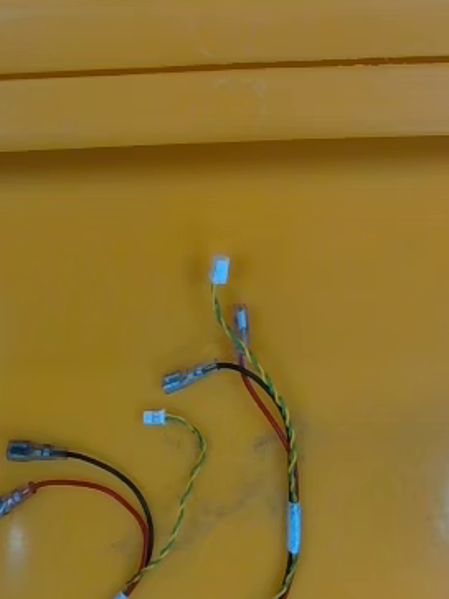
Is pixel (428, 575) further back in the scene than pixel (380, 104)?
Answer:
Yes
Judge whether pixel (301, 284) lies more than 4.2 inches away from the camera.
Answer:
Yes
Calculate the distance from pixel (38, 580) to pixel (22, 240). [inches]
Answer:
5.6 inches
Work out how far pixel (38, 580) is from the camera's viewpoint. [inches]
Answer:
10.2 inches
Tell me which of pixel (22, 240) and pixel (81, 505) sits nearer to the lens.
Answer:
Pixel (22, 240)
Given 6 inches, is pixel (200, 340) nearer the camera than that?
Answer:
No
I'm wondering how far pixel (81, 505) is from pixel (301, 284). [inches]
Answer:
4.8 inches
